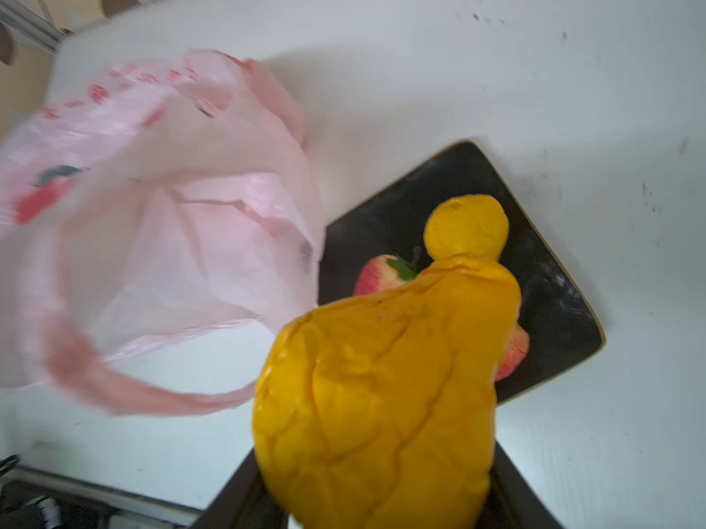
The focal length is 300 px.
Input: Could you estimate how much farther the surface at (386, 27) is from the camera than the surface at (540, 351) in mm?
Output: 125
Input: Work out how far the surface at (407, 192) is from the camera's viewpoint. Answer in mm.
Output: 281
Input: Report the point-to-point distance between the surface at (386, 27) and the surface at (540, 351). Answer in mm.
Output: 364
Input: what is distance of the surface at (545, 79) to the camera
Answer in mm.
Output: 264
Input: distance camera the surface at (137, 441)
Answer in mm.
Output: 379
